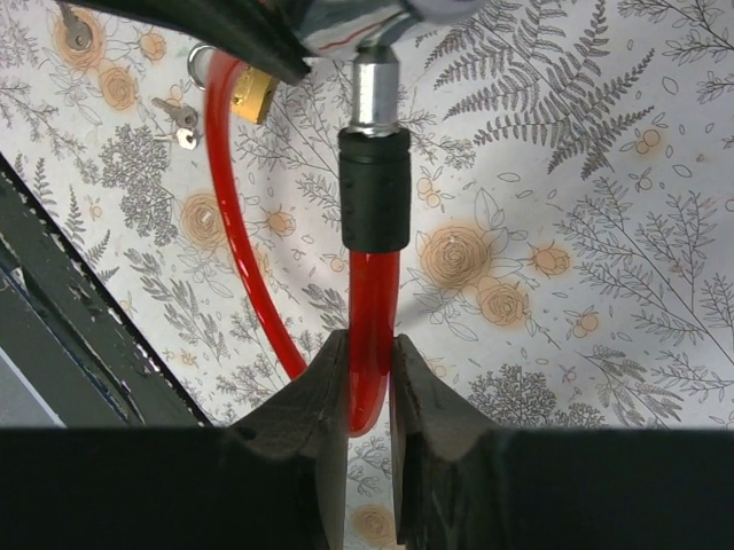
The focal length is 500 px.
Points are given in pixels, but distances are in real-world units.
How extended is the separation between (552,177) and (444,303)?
99 millimetres

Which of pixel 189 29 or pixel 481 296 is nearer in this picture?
pixel 189 29

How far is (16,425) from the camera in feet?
1.457

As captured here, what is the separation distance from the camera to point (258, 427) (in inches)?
2.97

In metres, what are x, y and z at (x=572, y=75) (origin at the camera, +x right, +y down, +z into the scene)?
(0.111, -0.107, 0.264)

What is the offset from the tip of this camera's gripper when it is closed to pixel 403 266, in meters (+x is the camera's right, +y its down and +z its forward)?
(0.022, -0.025, 0.168)

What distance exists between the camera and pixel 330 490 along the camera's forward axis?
0.246 ft

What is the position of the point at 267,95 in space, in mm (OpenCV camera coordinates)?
(-60, -109, 303)

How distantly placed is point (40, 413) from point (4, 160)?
215mm

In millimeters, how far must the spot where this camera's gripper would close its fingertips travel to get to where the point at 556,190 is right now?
184

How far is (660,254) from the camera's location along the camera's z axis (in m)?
0.276

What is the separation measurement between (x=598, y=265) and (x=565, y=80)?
0.105m

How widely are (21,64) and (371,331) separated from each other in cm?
36.7

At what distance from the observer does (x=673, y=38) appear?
0.249 m

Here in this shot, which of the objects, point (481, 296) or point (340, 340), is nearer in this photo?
point (340, 340)

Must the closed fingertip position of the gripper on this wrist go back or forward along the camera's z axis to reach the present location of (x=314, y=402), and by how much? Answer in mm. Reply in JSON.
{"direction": "back", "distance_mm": 59}

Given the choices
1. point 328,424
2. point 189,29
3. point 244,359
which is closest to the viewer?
point 328,424

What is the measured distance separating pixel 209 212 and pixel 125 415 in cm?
19.5

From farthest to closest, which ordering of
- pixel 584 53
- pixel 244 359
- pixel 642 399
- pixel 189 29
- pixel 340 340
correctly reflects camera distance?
pixel 244 359
pixel 642 399
pixel 584 53
pixel 340 340
pixel 189 29

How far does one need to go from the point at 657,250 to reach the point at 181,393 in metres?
0.348

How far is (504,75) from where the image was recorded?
10.76 inches

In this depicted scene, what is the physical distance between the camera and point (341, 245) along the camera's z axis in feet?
1.064

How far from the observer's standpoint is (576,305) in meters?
0.295

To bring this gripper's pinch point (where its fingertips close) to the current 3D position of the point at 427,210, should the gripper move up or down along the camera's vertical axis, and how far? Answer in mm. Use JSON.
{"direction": "up", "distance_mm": 60}

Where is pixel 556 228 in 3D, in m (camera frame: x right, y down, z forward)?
(0.110, -0.027, 0.287)

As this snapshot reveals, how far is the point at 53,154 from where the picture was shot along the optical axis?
36.3 cm
